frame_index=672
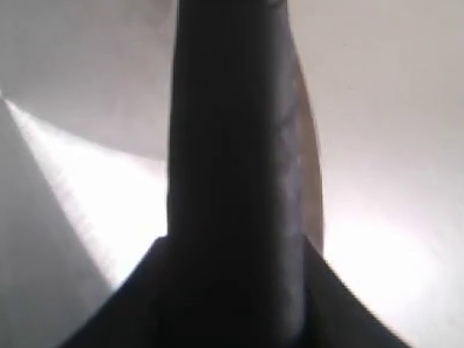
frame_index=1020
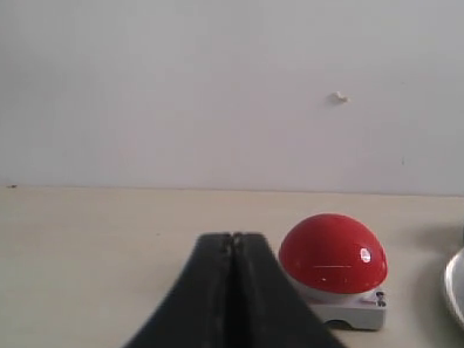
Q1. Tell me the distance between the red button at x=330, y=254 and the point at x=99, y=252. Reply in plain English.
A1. From the red button at x=330, y=254 to the point at x=99, y=252 it is 23.1 cm.

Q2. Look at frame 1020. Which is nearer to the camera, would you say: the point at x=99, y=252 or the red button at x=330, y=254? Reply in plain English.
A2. Of the point at x=99, y=252 and the red button at x=330, y=254, the shallower in depth is the red button at x=330, y=254.

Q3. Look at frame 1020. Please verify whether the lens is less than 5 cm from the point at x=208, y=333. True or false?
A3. False

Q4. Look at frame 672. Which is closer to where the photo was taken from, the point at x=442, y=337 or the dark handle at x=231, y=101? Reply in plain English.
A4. Weighing the point at x=442, y=337 against the dark handle at x=231, y=101 for camera distance, the nearer is the dark handle at x=231, y=101.

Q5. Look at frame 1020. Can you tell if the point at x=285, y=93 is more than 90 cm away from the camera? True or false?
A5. False

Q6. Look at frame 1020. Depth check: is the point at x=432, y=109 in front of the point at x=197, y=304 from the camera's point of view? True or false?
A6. False

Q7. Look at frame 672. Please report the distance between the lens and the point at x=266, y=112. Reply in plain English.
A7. The z-distance from the camera to the point at x=266, y=112 is 8.1 cm.

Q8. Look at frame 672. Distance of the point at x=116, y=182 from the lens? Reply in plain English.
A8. Along the camera's viewing axis, the point at x=116, y=182 is 17.8 cm out.

